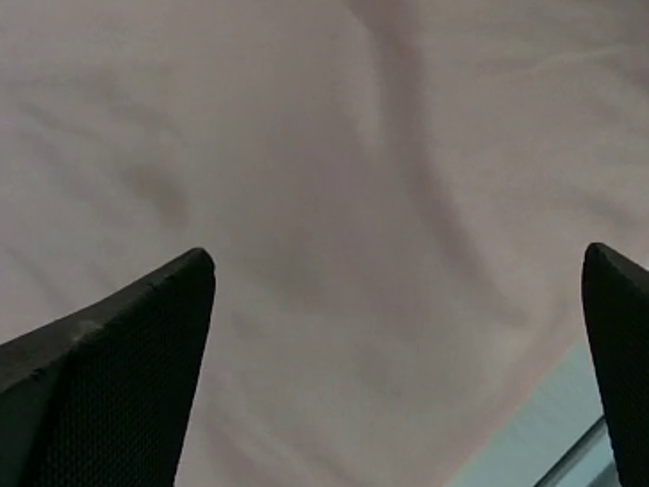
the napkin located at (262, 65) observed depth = 227 mm
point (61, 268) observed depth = 238 mm
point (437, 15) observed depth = 224 mm
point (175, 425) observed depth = 134 mm
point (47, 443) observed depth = 88 mm
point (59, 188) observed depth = 234 mm
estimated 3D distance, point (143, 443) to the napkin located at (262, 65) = 141 mm
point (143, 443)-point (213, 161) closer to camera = point (143, 443)
